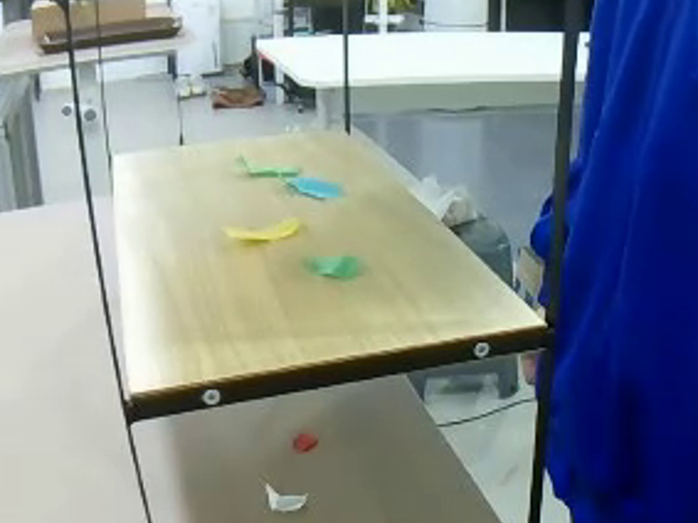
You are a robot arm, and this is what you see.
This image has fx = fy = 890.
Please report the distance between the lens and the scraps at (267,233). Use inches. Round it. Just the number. 22
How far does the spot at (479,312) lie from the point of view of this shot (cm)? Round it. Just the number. 44
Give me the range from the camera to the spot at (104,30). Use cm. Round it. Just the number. 245
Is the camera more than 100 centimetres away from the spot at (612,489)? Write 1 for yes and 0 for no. 0
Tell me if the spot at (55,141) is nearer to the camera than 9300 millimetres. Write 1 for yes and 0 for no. 1
